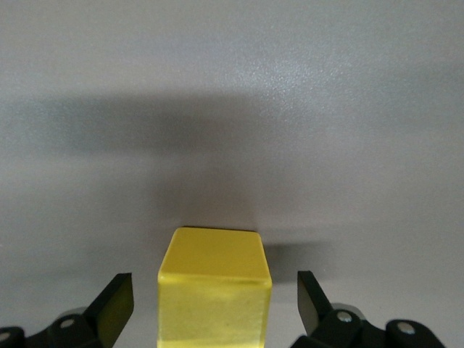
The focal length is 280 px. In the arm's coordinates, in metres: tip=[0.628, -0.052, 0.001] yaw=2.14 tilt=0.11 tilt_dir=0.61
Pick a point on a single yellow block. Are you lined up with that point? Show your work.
Single yellow block: pixel (214, 290)
Going straight down, the gripper lands at: (215, 277)
Error right in the picture ≈ 0.002 m
Error up in the picture ≈ 0.021 m (measured parallel to the ground, though from here the point appears below the landing spot)
Picture right, in the arm's axes = (cos(yaw), sin(yaw)) = (cos(2.14), sin(2.14)) = (-0.539, 0.842)
Picture up, in the arm's axes = (-sin(yaw), cos(yaw)) = (-0.842, -0.539)
Move = error right × picture right + error up × picture up = 0.002 × (-0.539, 0.842) + 0.021 × (-0.842, -0.539) = (-0.019, -0.010) m
Target = tip + move = (0.628, -0.052) + (-0.019, -0.010) = (0.609, -0.062) m
Length of the move = √((-0.019)² + (-0.010)²) = 0.021 m
Lined up (within 0.02 m)? 0.021 ≥ 0.02, so no
